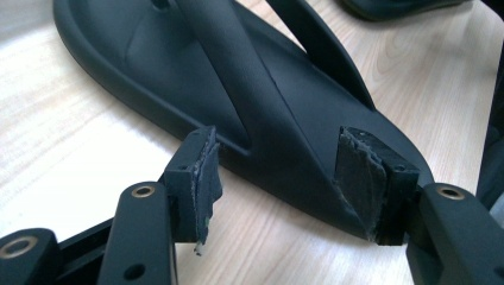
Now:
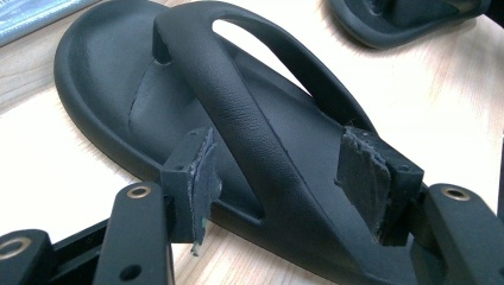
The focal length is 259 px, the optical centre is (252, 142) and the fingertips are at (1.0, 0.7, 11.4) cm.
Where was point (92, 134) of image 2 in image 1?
[89, 65]
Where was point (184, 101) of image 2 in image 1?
[182, 44]
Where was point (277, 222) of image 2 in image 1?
[269, 158]
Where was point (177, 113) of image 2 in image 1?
[175, 55]
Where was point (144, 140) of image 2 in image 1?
[140, 75]
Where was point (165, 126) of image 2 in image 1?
[161, 65]
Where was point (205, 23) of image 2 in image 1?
out of view
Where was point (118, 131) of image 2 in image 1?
[116, 64]
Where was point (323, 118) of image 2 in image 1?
[318, 72]
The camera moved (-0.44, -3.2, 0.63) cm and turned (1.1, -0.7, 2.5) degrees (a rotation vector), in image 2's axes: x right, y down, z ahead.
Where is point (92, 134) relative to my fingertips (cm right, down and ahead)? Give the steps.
In image 1: (89, 65)
Lens distortion: small
Without the rotation = (89, 65) rotated by (-1.1, 0.7, -2.5) degrees = (91, 78)
Shift in y = 78 - 134 = -56 px
Pixels from centre = 78 - 142 = -64 px
Depth = (focal length * move down - pixels from centre * move ahead) / shift = (259 * (-3.2) - (-64) * 0.63) / (-56) = (-828.8 - (-40.32)) / (-56) = -788.48 / (-56) = 14.1 cm
Right of the camera = (x - centre x) * depth / focal length = (92 - 252) * 14.1 / 259 = -8.7 cm
Down from the camera = (y - centre y) * depth / focal length = (134 - 142) * 14.1 / 259 = -0.4 cm
Offset = (right, down, depth) - fingertips = (-8.7, -0.4, 14.1) - (1.0, 0.7, 11.4) = (-9.7, -1.1, 2.7) cm
Is that point where the fingertips would close? no
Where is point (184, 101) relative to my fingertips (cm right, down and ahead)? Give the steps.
In image 1: (182, 44)
Lens distortion: small
Without the rotation = (182, 44) rotated by (-1.1, 0.7, -2.5) degrees = (182, 53)
Shift in y = 53 - 101 = -48 px
Pixels from centre = 53 - 142 = -89 px
Depth = (focal length * move down - pixels from centre * move ahead) / shift = (259 * (-3.2) - (-89) * 0.63) / (-48) = (-828.8 - (-56.07)) / (-48) = -772.73 / (-48) = 16.1 cm
Right of the camera = (x - centre x) * depth / focal length = (184 - 252) * 16.1 / 259 = -4.2 cm
Down from the camera = (y - centre y) * depth / focal length = (101 - 142) * 16.1 / 259 = -2.5 cm
Offset = (right, down, depth) - fingertips = (-4.2, -2.5, 16.1) - (1.0, 0.7, 11.4) = (-5.2, -3.2, 4.7) cm
Is that point where the fingertips would close? no
